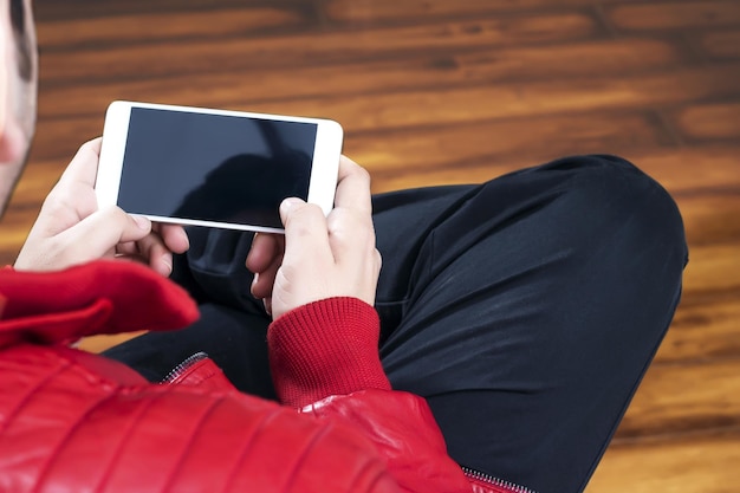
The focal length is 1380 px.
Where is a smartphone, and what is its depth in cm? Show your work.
Pixel: (215, 164)
Edges: (99, 160), (336, 167)
Size in the image = sqrt((336 - 99)**2 + (167 - 160)**2) = 237 px
True size ~ 16.3 cm
Distance from the camera = focal length * true size / size in the image = 1380 * 16.3 / 237 = 94.9 cm
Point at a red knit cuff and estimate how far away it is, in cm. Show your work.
Pixel: (325, 351)
Edges: (272, 370), (378, 331)
Size in the image = sqrt((378 - 272)**2 + (370 - 331)**2) = 113 px
True size ~ 6.8 cm
Distance from the camera = focal length * true size / size in the image = 1380 * 6.8 / 113 = 83.0 cm
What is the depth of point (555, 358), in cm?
90.6
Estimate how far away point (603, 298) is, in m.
0.932
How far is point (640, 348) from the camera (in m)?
0.938
